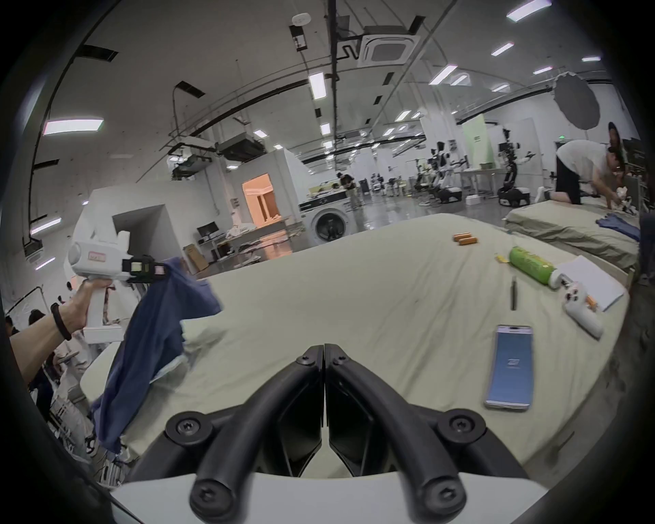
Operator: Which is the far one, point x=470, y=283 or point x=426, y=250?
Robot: point x=426, y=250
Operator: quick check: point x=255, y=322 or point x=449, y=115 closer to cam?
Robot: point x=255, y=322
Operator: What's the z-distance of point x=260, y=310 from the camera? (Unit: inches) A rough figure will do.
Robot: approx. 23 inches
